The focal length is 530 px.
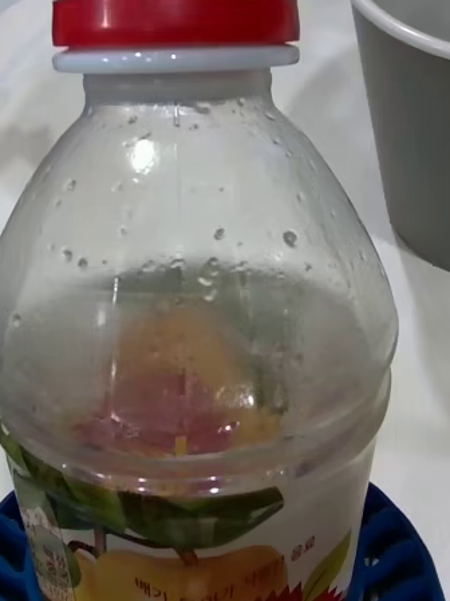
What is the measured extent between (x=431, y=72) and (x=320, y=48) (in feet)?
1.096

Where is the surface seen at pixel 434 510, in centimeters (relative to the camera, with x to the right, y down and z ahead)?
(13.7, 13.8, 34.7)

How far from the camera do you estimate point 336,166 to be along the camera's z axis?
47.1 centimetres

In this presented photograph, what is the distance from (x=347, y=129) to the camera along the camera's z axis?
0.484m

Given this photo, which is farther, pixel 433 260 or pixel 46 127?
pixel 46 127

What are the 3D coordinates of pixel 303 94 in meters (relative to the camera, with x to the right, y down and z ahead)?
(0.074, -0.197, 0.513)

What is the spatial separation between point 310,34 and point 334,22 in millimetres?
26

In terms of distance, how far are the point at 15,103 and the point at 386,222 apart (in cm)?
46.2

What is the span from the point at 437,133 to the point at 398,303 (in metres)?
0.168

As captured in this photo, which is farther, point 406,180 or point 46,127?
point 46,127

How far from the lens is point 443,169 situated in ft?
0.965

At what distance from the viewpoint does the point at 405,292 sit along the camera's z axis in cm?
41.2

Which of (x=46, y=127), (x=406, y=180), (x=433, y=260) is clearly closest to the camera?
(x=406, y=180)

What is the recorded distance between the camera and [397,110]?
0.915 ft

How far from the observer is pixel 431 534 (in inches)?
13.46

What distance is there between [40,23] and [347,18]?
0.396m

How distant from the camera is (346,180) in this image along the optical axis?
46.4 centimetres

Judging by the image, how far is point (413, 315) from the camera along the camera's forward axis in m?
0.403

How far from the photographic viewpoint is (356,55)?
514 mm

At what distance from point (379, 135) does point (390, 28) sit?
0.357 ft

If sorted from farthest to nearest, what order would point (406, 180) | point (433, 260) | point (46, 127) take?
point (46, 127), point (433, 260), point (406, 180)

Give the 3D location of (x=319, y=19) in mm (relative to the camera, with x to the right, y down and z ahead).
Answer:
(95, -286, 545)
